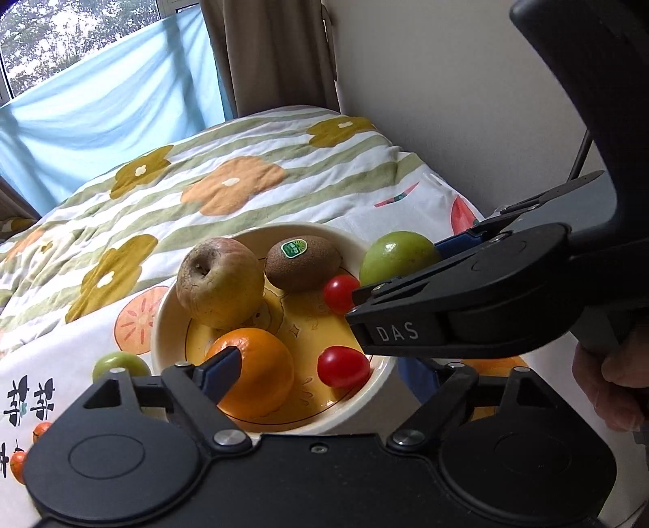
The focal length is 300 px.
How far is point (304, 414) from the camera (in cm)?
19.2
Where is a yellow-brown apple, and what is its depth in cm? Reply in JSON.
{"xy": [221, 282], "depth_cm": 20.7}
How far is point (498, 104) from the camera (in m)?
0.559
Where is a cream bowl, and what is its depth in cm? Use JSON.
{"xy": [162, 320], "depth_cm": 22.9}
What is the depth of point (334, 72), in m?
1.146
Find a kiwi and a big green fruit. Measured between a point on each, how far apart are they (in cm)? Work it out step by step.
Kiwi: at (302, 258), depth ≈ 24.4 cm
Big green fruit: at (398, 256), depth ≈ 17.0 cm
Difference in the image plane ≈ 5.9 cm
Depth difference = 24.4 - 17.0 = 7.4 cm
Straight-line distance = √(difference in the image plane² + depth difference²) = √(5.9² + 7.4²) = 9.5 cm
